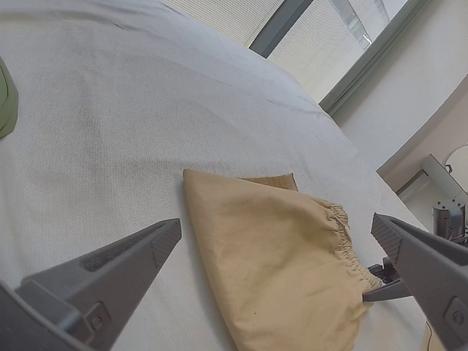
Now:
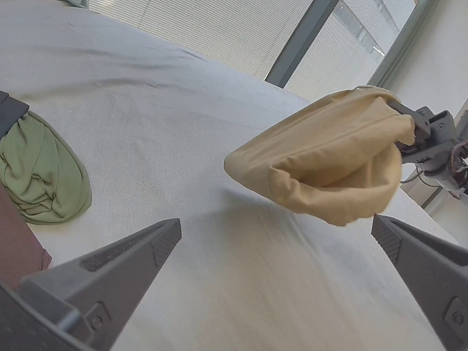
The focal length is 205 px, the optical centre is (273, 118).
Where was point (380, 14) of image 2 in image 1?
[373, 0]
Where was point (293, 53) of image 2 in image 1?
[279, 25]
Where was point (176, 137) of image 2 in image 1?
[132, 77]
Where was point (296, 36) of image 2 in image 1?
[285, 8]
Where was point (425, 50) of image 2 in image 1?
[413, 43]
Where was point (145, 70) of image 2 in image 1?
[114, 12]
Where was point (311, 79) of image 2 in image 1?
[294, 55]
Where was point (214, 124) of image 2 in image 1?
[180, 74]
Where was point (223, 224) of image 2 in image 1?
[167, 175]
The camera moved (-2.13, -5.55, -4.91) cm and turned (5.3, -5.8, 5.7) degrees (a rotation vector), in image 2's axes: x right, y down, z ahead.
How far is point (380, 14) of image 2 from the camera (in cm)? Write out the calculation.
In image 1: (373, 0)
Lens distortion: too large to triangulate
Estimated depth ≈ 169.2 cm
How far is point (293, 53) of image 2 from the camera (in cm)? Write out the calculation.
In image 1: (279, 25)
Lens distortion: too large to triangulate
Estimated depth ≈ 143.9 cm
